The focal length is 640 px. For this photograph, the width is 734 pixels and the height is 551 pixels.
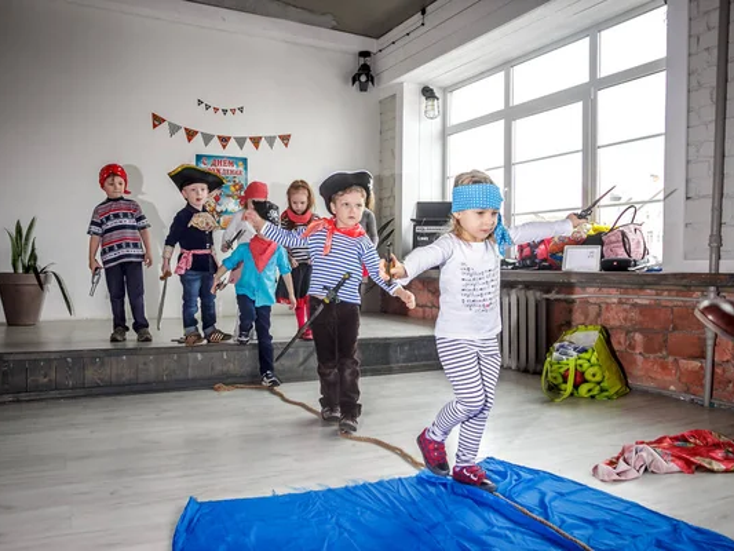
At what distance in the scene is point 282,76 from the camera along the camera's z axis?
22.7ft

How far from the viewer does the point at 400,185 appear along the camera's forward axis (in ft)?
23.2

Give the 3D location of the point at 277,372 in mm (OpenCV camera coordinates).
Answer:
(-632, 686, 4534)

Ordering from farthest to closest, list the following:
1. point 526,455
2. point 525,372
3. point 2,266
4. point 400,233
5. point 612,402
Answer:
point 400,233
point 2,266
point 525,372
point 612,402
point 526,455

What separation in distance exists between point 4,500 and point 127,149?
4.59 meters

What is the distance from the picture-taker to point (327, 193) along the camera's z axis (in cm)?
324

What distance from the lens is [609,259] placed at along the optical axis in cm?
431

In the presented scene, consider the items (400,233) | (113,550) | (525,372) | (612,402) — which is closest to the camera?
(113,550)

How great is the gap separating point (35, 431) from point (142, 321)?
1407mm

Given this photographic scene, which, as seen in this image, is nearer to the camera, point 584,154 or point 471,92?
point 584,154

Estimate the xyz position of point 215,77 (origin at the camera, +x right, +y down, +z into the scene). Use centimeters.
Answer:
(-155, -203, 660)

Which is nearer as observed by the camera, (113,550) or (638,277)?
(113,550)

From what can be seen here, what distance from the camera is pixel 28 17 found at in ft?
19.3

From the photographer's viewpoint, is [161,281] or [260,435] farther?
[161,281]

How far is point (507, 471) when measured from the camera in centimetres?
254

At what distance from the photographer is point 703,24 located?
12.6ft

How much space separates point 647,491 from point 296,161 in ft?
17.6

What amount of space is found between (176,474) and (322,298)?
41.9 inches

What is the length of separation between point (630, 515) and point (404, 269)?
1.14m

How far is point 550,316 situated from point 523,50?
255cm

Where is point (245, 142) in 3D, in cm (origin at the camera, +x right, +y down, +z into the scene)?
(-127, -139, 673)

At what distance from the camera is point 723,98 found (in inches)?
146

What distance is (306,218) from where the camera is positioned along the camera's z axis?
168 inches
